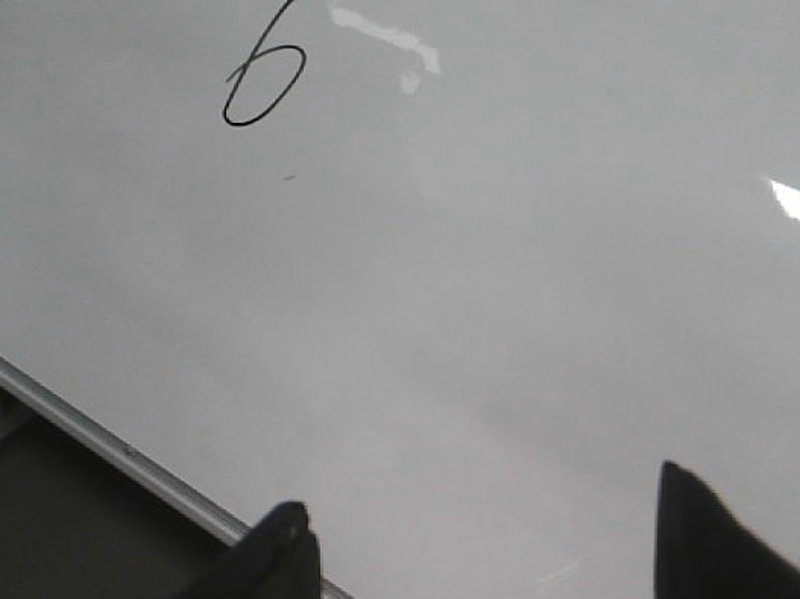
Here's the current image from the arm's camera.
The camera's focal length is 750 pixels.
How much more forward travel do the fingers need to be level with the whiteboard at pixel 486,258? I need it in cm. 25.9
